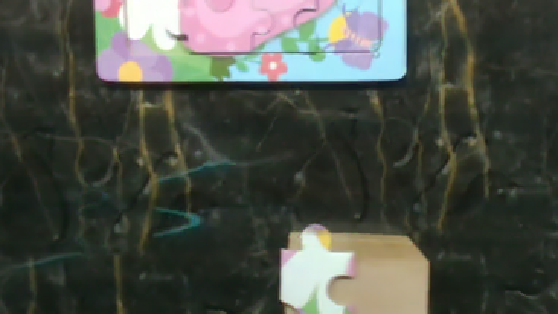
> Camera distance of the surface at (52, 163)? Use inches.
13.3 inches
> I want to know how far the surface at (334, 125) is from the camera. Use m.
0.334 metres
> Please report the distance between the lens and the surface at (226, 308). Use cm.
34.1 centimetres
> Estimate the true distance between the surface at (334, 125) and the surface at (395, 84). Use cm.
3.6 centimetres
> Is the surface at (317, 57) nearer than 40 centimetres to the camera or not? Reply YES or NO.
YES
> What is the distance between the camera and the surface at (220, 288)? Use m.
0.340 metres
